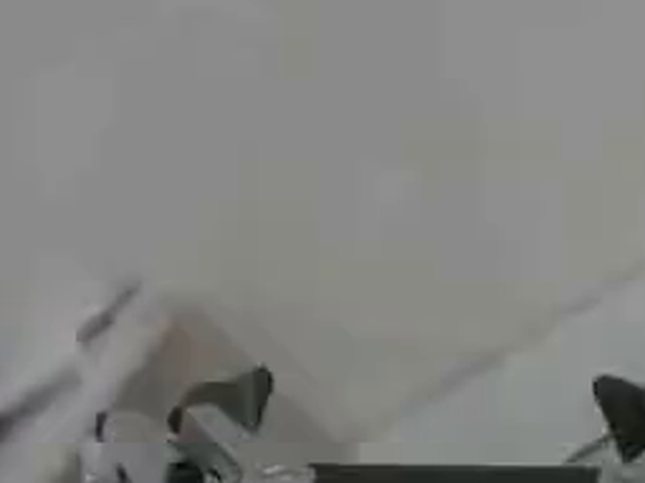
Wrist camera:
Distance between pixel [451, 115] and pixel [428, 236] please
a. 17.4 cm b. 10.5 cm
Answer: b
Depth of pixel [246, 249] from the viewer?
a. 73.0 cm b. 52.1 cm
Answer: a
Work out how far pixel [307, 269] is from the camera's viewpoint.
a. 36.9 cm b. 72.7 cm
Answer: b
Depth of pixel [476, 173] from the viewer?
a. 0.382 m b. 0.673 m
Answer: b
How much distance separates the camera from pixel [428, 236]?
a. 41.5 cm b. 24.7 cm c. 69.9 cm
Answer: c
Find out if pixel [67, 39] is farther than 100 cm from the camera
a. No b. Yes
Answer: a
